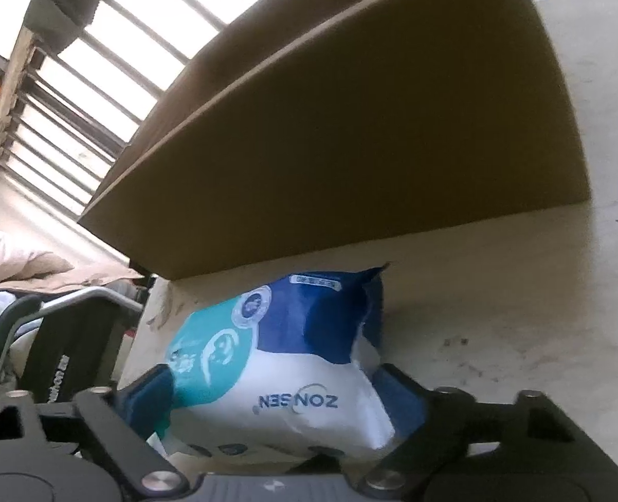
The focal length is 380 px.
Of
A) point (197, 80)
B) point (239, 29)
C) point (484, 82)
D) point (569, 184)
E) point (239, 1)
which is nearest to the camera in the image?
point (484, 82)

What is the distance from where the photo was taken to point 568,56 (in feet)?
0.62

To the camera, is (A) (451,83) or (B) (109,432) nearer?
(B) (109,432)

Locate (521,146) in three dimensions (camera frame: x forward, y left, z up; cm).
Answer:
(13.2, -8.5, 4.3)

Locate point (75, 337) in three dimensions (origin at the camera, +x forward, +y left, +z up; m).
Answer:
(0.516, 0.369, -0.134)

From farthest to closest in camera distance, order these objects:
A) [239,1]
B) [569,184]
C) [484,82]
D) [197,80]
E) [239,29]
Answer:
1. [239,1]
2. [197,80]
3. [239,29]
4. [569,184]
5. [484,82]

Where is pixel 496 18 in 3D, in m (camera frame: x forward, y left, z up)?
(0.092, -0.059, 0.072)

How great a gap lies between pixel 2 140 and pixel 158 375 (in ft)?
4.52

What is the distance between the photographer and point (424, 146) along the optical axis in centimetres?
14.9

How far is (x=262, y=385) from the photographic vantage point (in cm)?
10.7

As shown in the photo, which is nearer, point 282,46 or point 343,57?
point 343,57

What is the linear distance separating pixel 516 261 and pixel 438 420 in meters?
0.11

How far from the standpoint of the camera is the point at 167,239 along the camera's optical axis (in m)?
0.29

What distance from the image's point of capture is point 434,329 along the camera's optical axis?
0.16 meters

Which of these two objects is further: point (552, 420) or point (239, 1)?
point (239, 1)

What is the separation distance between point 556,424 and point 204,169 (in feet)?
0.63

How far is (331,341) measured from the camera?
0.370 feet

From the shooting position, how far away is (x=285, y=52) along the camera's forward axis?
0.13 metres

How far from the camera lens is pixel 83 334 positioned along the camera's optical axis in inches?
20.81

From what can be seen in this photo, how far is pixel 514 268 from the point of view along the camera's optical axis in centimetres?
15.3

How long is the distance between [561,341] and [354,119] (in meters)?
0.12

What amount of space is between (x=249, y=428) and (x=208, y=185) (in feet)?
0.48

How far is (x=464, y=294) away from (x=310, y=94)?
4.26 inches
